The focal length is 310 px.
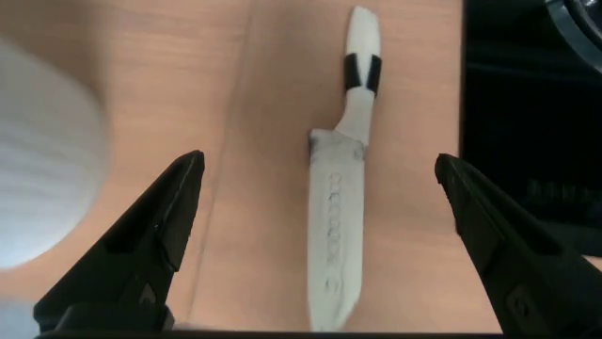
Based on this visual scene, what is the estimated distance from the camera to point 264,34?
11.76 inches

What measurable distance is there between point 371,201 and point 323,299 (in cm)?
8.8

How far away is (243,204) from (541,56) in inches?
12.26

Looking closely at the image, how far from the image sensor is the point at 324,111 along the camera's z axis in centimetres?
28.0

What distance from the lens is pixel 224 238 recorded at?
254 mm

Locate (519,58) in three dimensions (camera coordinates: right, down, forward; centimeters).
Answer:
(21.1, -10.4, 28.8)

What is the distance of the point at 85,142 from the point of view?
23.8 cm

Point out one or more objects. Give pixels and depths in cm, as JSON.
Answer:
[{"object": "knife", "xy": [334, 226], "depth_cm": 24.6}, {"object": "banded handle", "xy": [363, 56], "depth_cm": 27.4}]

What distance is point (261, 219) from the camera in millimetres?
258

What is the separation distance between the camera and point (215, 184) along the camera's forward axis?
0.866ft

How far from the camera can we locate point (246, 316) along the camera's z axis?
0.24 m

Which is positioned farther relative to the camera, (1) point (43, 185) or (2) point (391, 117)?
(2) point (391, 117)

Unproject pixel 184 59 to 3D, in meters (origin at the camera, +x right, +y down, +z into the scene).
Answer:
(-0.108, -0.104, 0.292)

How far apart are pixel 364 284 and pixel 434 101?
175mm

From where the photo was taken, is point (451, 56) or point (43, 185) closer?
point (43, 185)

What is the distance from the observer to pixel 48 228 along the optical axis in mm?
220
